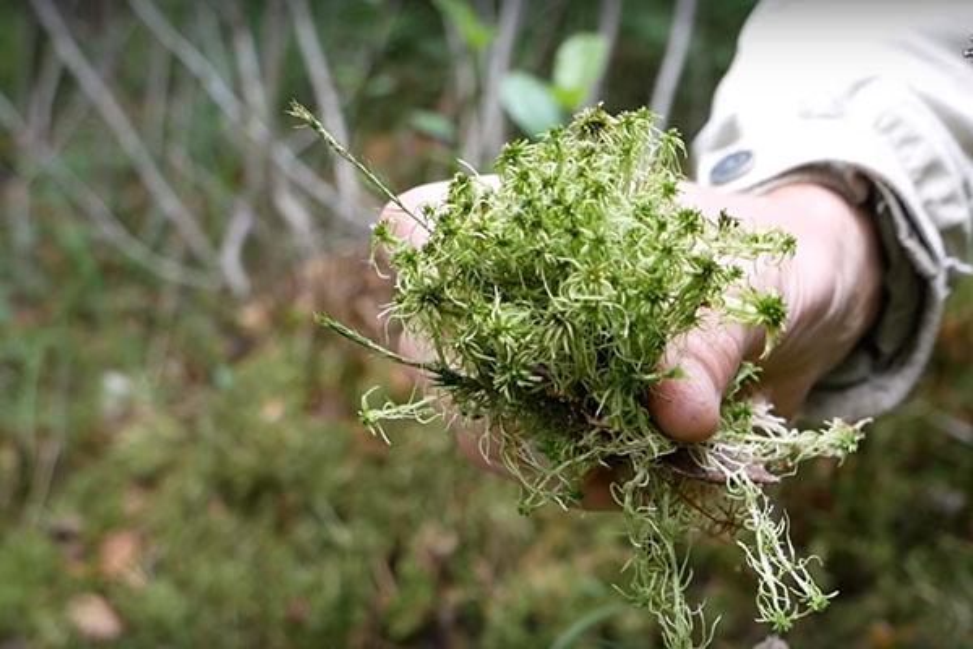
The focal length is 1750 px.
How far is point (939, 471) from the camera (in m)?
0.870
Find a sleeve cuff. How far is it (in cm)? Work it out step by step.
Location: (895, 229)
Opposite edges: (818, 119), (915, 382)
Size in pixels = sqrt((915 - 818)^2 + (382 - 119)^2) = 280 px
Actual size ≈ 10.0 cm
Distance from the camera = focal length * actual size / size in pixels = 1750 * 10.0 / 280 = 62.5 cm
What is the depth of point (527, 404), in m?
0.476
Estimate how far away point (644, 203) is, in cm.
46.4
